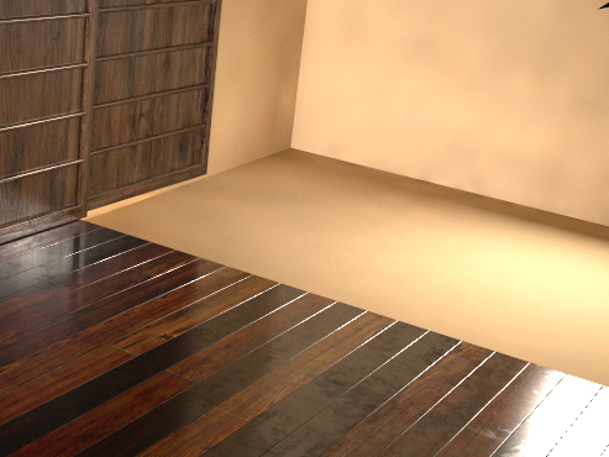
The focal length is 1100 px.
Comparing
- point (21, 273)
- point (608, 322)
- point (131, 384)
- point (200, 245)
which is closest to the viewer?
point (131, 384)

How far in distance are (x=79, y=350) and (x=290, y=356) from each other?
64cm

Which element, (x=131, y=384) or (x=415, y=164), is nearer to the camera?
(x=131, y=384)

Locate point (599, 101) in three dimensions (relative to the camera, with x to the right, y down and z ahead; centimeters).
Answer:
(135, -58, 510)

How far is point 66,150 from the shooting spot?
4228 mm

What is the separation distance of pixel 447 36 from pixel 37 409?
3214 mm

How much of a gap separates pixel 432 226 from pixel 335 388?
1857 mm

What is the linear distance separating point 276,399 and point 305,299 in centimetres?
79

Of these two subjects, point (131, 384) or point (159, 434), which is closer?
point (159, 434)

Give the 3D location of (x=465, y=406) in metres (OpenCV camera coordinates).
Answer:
(0.46, 0.52, 3.19)

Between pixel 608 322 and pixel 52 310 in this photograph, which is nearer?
pixel 52 310

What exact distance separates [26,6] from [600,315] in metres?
2.38

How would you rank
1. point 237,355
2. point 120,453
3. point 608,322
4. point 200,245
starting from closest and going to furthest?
point 120,453, point 237,355, point 608,322, point 200,245

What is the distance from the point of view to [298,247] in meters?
4.49

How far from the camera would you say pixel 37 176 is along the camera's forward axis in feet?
13.5

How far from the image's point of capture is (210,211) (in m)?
4.80

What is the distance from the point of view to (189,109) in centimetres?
499

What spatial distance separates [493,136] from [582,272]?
1.06 meters

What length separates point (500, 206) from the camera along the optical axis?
17.5 ft

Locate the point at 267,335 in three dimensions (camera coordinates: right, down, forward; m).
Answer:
(-0.12, 0.34, 3.51)

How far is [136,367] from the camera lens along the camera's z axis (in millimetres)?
3177

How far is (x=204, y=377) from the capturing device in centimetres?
317

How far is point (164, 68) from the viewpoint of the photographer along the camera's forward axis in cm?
474
